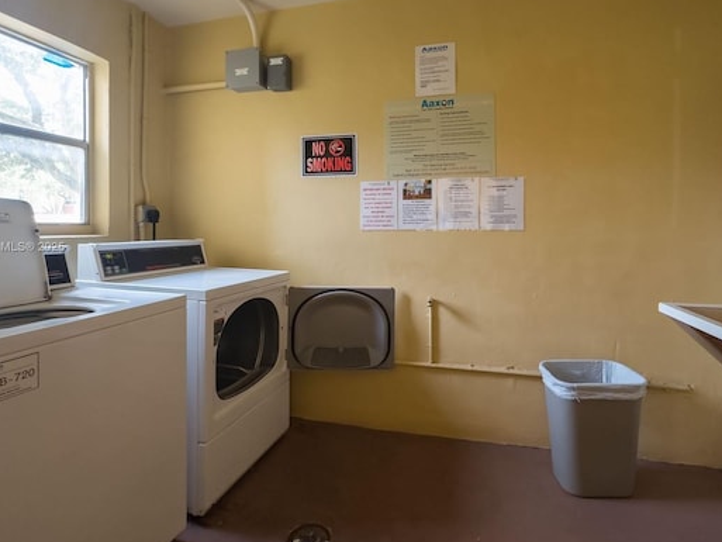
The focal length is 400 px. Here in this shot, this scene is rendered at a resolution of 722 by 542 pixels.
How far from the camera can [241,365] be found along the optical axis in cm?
209

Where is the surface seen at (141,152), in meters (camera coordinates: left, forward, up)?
(1.34, 2.28, 0.72)

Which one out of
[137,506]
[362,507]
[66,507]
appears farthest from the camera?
[362,507]

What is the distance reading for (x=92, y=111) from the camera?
2074 millimetres

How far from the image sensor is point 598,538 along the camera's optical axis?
5.25ft

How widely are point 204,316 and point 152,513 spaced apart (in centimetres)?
66

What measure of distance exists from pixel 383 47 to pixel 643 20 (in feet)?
4.10

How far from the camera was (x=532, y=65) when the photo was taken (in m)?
2.02

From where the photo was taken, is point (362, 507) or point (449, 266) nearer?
point (362, 507)

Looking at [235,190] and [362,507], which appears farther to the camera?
[235,190]

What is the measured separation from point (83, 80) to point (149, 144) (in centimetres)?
46

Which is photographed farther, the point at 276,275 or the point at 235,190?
the point at 235,190

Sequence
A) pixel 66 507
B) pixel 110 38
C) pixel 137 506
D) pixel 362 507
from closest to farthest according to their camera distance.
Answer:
pixel 66 507, pixel 137 506, pixel 362 507, pixel 110 38

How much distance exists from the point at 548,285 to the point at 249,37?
2.23 meters

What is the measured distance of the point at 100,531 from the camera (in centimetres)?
114

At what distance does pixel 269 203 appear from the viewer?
237 cm

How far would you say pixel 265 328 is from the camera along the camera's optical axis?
2111mm

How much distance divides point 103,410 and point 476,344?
1734 mm

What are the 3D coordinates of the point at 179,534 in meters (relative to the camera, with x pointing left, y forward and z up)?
(0.68, 1.49, -0.97)

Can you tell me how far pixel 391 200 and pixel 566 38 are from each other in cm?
117

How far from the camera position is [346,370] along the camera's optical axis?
2.26 metres

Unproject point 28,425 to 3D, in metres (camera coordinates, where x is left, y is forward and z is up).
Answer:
(0.80, 0.92, -0.37)

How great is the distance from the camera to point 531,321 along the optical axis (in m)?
2.14
